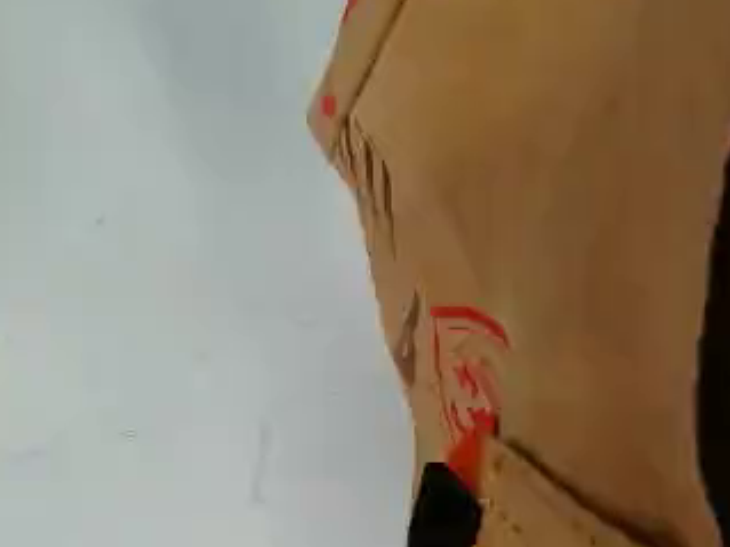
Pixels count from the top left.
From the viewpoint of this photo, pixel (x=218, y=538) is 0.570 metres away.
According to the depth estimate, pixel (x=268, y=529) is 0.555 metres from the camera.
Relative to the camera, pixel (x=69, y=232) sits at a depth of 0.597 metres.
